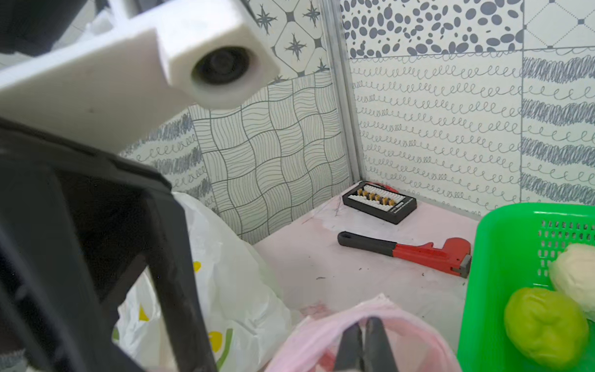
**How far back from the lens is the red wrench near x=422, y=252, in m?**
Looks like 0.480 m.

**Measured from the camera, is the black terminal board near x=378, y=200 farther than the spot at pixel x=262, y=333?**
yes

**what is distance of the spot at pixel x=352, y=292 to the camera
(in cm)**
I'd say 47.5 cm.

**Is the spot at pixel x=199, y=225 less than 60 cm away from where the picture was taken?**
yes

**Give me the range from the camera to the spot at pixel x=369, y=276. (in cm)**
Approximately 49.3 cm.

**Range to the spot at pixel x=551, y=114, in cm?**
I'd estimate 40.0 cm.

